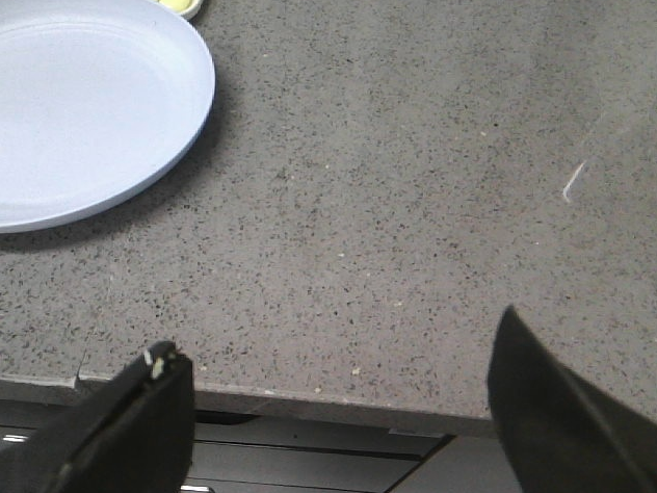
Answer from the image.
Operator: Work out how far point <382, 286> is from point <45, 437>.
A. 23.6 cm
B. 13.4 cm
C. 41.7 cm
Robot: A. 23.6 cm
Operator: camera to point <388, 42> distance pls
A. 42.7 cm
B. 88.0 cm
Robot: A. 42.7 cm
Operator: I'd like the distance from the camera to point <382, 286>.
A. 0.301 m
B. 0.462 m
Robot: A. 0.301 m
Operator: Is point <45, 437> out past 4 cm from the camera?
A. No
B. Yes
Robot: B. Yes
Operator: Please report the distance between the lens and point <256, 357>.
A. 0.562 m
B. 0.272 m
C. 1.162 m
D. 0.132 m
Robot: B. 0.272 m
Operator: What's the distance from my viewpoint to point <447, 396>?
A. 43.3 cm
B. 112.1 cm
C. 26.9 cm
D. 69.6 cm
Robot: C. 26.9 cm
